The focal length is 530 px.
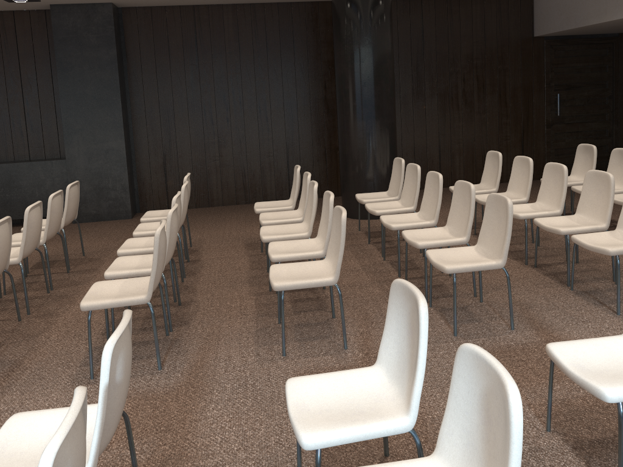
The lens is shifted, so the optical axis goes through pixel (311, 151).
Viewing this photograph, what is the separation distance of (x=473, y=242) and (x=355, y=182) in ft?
6.04

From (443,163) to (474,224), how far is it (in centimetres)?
302

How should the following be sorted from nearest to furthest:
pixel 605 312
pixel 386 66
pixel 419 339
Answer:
1. pixel 419 339
2. pixel 605 312
3. pixel 386 66

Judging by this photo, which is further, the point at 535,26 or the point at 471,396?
the point at 535,26

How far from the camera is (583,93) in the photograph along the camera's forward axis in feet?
30.4

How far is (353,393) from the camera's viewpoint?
2.21m

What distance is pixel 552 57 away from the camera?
29.9ft

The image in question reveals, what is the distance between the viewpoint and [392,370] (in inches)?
89.4

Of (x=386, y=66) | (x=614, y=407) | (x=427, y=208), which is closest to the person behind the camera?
(x=614, y=407)

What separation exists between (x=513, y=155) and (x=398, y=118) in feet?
7.08

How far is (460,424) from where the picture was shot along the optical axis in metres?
1.70

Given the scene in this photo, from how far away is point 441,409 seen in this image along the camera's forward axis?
2.82 meters

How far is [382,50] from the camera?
22.6ft

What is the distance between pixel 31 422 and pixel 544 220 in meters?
4.15

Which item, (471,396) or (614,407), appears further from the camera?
(614,407)

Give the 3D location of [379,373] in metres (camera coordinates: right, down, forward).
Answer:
(0.30, 0.97, 2.31)

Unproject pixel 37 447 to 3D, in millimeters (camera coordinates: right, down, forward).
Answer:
(-1015, 1097, 1975)

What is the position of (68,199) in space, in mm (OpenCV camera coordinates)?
(-2564, 512, 5625)

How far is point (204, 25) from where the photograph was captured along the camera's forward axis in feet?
26.9

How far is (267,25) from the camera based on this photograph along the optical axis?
8.35 metres

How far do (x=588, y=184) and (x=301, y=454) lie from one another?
3566mm

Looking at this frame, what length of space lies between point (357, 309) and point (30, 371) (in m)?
2.32

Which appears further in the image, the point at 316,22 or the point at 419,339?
the point at 316,22
